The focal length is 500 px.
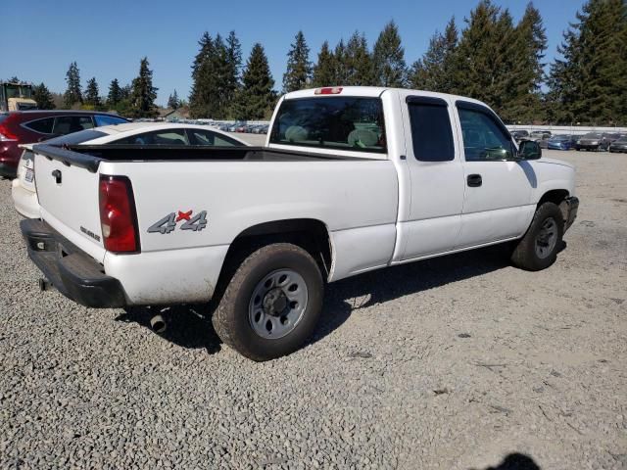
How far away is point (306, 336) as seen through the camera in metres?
3.69

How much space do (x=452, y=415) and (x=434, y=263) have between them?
3374 millimetres

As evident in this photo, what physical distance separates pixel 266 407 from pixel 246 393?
21 cm

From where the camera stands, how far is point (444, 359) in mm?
3664

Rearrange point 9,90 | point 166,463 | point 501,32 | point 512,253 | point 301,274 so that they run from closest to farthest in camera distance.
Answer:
1. point 166,463
2. point 301,274
3. point 512,253
4. point 9,90
5. point 501,32

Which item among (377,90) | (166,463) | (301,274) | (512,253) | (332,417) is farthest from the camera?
(512,253)

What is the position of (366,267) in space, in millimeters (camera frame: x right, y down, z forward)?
(422, 259, 3988)

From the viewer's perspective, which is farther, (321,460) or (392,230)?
(392,230)

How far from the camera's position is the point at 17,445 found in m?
2.54

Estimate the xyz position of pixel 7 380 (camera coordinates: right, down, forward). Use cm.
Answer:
(-188, 90, 310)

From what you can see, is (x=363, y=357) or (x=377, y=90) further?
(x=377, y=90)

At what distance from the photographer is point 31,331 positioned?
148 inches

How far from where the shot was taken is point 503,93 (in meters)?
69.0

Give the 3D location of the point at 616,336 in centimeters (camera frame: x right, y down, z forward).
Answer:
(251, 84, 417)

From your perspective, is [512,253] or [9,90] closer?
[512,253]

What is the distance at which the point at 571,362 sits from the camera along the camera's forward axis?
3688mm

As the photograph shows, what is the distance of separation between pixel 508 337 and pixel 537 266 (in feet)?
6.98

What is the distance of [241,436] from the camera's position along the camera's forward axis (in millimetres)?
2723

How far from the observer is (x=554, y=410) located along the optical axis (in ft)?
10.1

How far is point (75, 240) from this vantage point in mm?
3264

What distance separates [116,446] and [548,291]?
4.42m

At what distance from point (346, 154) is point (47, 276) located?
8.35 ft

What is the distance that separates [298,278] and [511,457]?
1703mm
